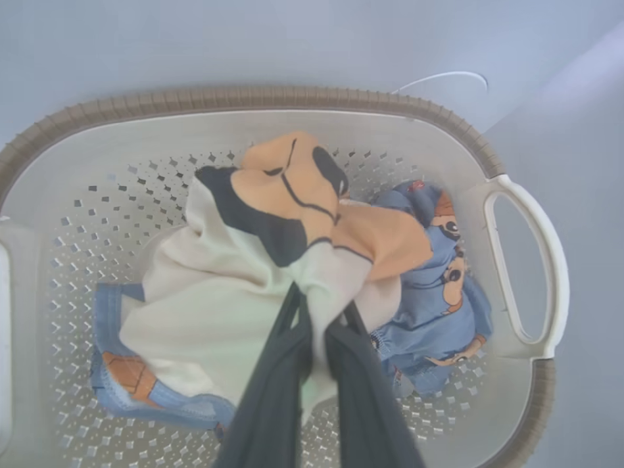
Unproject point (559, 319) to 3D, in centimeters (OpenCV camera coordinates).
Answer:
(14.1, 4.9, 17.3)

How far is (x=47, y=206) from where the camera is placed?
7.14 inches

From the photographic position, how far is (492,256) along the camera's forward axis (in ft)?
0.70

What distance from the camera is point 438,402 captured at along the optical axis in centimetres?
22.4

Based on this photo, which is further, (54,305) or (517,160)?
(517,160)

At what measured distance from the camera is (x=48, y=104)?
179 millimetres

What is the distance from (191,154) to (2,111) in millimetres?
98

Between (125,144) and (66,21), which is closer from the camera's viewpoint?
(66,21)

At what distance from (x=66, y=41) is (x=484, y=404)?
299 millimetres

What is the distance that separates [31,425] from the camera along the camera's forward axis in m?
0.15

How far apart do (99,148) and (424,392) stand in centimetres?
27.1

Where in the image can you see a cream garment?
(216, 305)

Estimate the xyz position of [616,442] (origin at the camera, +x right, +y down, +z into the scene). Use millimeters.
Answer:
(339, 232, 315)

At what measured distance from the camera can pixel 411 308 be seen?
0.20m

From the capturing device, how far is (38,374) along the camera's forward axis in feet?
0.54

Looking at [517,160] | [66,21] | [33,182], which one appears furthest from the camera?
[517,160]

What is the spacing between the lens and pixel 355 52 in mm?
191

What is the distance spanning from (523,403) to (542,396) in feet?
0.04
